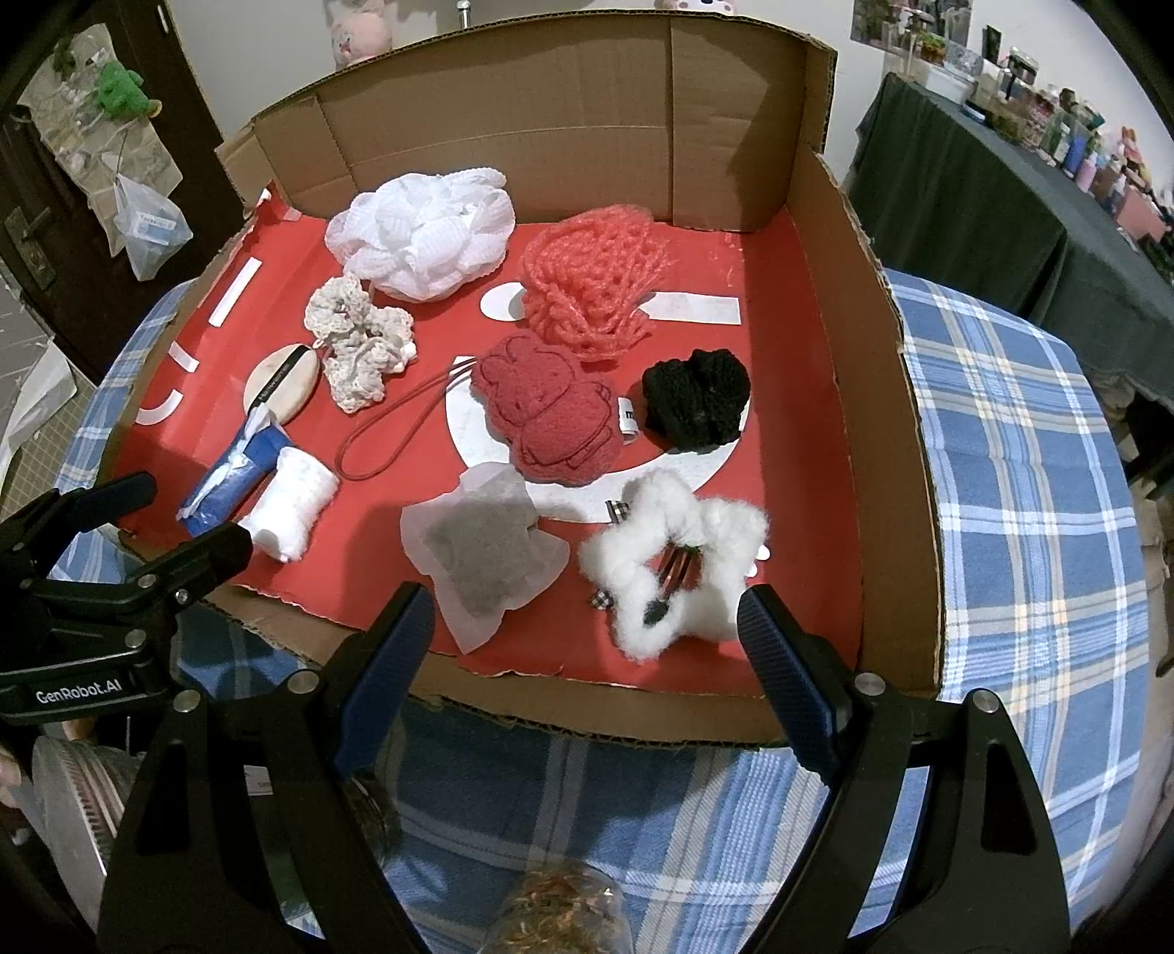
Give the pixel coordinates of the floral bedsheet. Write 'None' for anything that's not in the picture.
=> None
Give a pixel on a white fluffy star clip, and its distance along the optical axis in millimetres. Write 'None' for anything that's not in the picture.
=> (x=673, y=562), 147 mm
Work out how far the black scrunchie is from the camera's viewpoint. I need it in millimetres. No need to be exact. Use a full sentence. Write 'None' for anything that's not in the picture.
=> Seen from the camera, the black scrunchie lies at a depth of 158 mm.
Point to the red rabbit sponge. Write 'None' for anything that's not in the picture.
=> (x=550, y=406)
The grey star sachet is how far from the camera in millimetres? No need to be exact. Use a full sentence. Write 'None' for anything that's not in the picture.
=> The grey star sachet has a depth from the camera of 153 mm.
